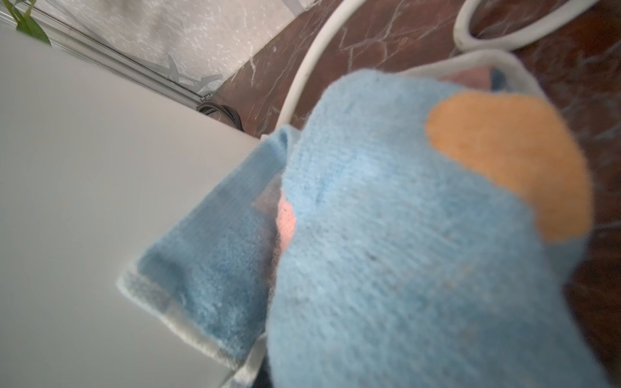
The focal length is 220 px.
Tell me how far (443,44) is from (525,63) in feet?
0.142

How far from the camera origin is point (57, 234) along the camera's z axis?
0.216 ft

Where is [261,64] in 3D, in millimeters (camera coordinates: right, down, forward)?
(-60, -177, 315)

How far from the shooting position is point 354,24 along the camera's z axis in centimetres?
18.6

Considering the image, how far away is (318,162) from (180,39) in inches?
18.88

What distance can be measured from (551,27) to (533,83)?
1.00 inches

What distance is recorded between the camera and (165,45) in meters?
0.421

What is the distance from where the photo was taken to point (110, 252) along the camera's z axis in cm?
7.2

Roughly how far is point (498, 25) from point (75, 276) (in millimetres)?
199

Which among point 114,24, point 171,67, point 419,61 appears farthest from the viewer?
point 171,67

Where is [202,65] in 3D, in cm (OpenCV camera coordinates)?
(-20.9, -25.2, 45.4)

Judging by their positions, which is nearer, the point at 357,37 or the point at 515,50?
the point at 515,50

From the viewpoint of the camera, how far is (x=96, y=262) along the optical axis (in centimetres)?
6.9

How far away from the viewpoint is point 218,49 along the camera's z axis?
402 mm

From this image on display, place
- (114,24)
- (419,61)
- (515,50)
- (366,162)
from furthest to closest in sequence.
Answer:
(114,24) > (419,61) > (515,50) > (366,162)

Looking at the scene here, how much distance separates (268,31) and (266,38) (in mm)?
16

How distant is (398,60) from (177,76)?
536mm

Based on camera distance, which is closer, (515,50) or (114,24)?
(515,50)

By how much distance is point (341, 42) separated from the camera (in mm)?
194

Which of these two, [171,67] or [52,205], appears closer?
[52,205]

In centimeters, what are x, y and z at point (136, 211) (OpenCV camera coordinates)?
(-6.0, 0.5, 7.8)

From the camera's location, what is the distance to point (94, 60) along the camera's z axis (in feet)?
1.447

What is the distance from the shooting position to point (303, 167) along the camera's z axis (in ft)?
0.223
